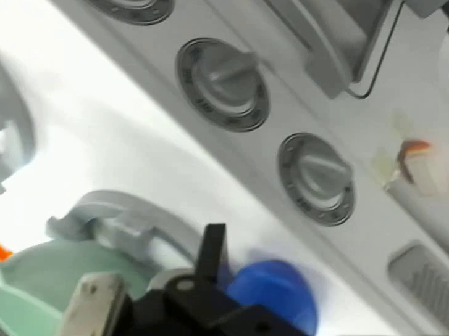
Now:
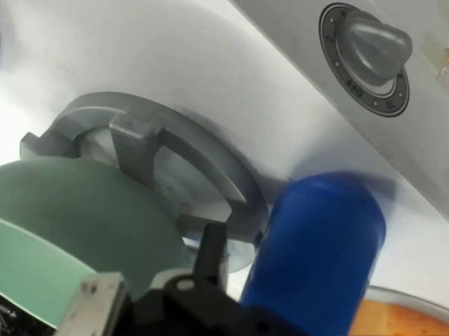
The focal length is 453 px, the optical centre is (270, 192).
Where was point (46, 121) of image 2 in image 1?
[67, 207]
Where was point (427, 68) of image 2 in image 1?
[375, 180]
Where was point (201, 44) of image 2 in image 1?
[184, 171]
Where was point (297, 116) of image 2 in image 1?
[255, 227]
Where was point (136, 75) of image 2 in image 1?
[137, 183]
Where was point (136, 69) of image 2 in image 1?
[137, 179]
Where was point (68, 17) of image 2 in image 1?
[89, 140]
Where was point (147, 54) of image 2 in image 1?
[145, 171]
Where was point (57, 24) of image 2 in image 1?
[80, 143]
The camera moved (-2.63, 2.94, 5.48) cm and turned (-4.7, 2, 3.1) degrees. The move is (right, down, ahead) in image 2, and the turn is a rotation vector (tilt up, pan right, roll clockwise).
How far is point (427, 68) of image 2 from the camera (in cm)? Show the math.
Same point in image 1: (375, 180)
Lens distortion: small
Corrected for the turn = (375, 180) rotated by (4.7, -2, -3.1) degrees = (357, 138)
Disparity in x = 357 − 427 = -70 px
Pixels from centre = 357 − 270 = 87 px
Depth = (focal length × move right − pixels from centre × move ahead) / disparity = (453 × (-2.63) − 87 × 5.48) / (-70) = (-1191.39 − 476.76) / (-70) = -1668.15 / (-70) = 23.8 cm
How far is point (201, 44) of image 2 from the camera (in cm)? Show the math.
Same point in image 1: (184, 171)
Lens distortion: small
Corrected for the turn = (184, 171) rotated by (4.7, -2, -3.1) degrees = (165, 138)
Disparity in y = 138 − 44 = 94 px
Pixels from centre = 138 − 192 = -54 px
Depth = (focal length × move down − pixels from centre × move ahead) / disparity = (453 × 2.94 − (-54) × 5.48) / 94 = (1331.82 − (-295.92)) / 94 = 1627.74 / 94 = 17.3 cm
